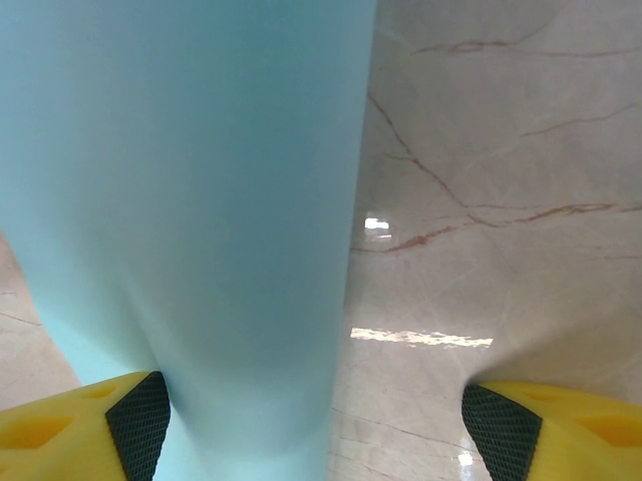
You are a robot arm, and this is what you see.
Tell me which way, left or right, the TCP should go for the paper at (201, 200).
Left
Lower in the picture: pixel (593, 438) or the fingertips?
Pixel (593, 438)
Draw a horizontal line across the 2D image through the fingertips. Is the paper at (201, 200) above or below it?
Above
